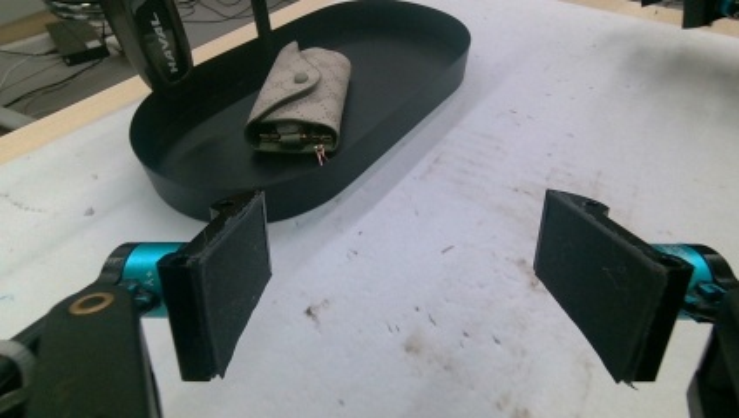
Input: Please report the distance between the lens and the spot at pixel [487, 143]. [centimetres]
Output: 27.2 cm, roughly.
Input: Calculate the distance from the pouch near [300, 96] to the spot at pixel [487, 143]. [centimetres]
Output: My estimate is 13.5 cm.
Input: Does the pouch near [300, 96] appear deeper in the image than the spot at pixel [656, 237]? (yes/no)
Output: yes
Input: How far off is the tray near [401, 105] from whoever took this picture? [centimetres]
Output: I'd estimate 25.2 cm.
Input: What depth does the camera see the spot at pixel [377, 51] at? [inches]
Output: 14.5 in.
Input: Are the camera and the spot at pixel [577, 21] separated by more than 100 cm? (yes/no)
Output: no
